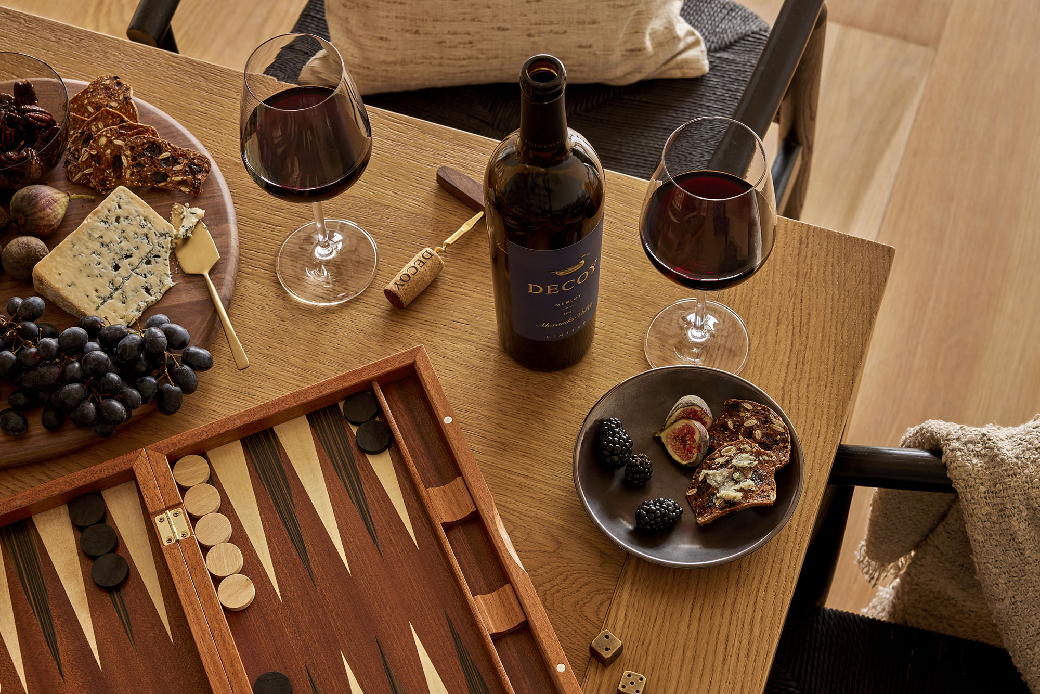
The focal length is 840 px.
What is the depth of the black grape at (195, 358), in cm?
87.7
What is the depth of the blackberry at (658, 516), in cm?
79.9
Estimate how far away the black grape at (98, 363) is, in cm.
82.1
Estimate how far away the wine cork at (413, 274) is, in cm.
95.2
